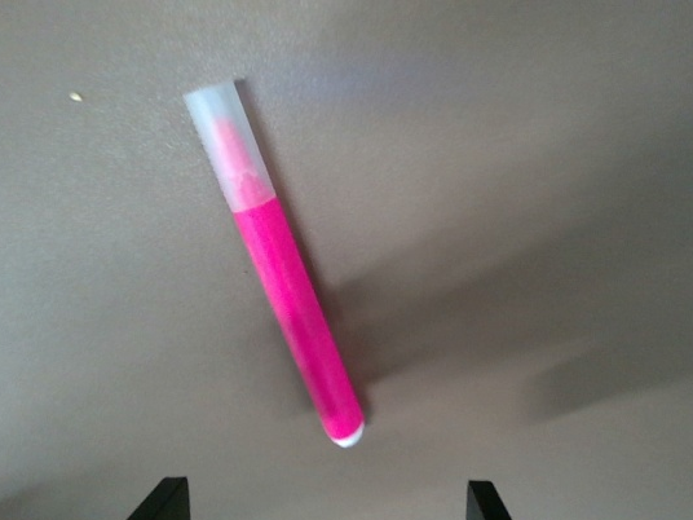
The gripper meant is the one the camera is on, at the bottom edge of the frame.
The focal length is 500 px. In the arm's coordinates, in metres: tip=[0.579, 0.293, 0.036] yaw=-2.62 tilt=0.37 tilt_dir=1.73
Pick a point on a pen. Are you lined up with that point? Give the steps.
Pen: at (283, 283)
Going straight down, the gripper lands at: (347, 434)
Gap right in the image ~ -0.020 m
Gap up in the image ~ 0.062 m
Image right, in the arm's axes = (cos(yaw), sin(yaw)) = (cos(-2.62), sin(-2.62)) = (-0.867, -0.498)
Image up, in the arm's axes = (-sin(yaw), cos(yaw)) = (0.498, -0.867)
Move = gap right * image right + gap up * image up = -0.020 * (-0.867, -0.498) + 0.062 * (0.498, -0.867) = (0.048, -0.044) m
New position = tip + move = (0.579, 0.293) + (0.048, -0.044) = (0.627, 0.249) m
Length of the move = sqrt(0.048**2 + (-0.044)**2) = 0.065 m
Lined up (within 0.02 m)? 0.065 >= 0.02, so no
